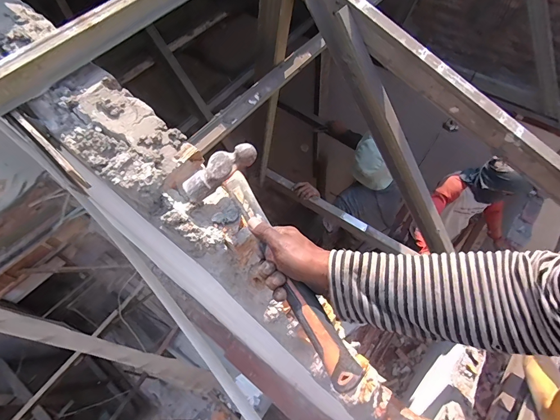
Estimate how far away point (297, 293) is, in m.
0.429
